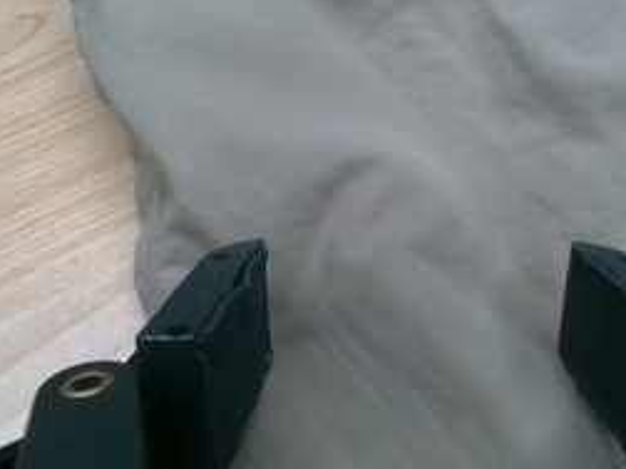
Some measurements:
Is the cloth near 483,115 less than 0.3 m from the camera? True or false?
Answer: True
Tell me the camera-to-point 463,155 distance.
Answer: 0.111 m
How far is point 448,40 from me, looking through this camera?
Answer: 0.132 m
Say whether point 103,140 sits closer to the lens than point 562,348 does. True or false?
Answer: False
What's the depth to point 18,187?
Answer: 0.137 m
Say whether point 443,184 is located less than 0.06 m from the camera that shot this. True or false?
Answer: False
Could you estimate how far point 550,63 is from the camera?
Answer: 0.121 m
